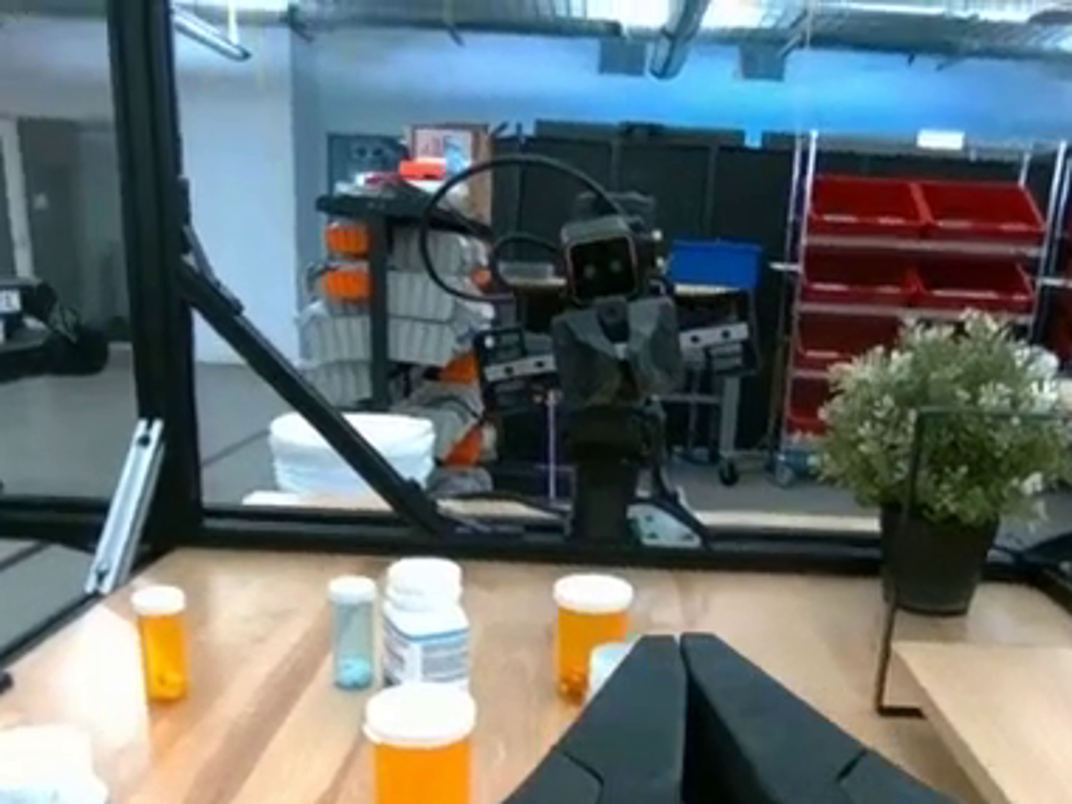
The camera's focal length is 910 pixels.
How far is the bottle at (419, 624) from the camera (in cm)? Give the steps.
Actual span: about 4.4 cm
Edge pixels: (385, 624), (466, 624)
Span in pixels = 466 - 385 = 81 px
Distance = focal length * actual span / span in pixels = 910 * 4.4 / 81 = 49.4 cm
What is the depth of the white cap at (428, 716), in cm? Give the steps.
Actual span: about 4.5 cm
Edge pixels: (365, 716), (475, 716)
Span in pixels = 475 - 365 = 110 px
Distance = focal length * actual span / span in pixels = 910 * 4.5 / 110 = 37.2 cm
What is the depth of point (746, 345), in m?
0.597
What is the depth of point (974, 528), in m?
0.639
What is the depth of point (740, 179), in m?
4.250
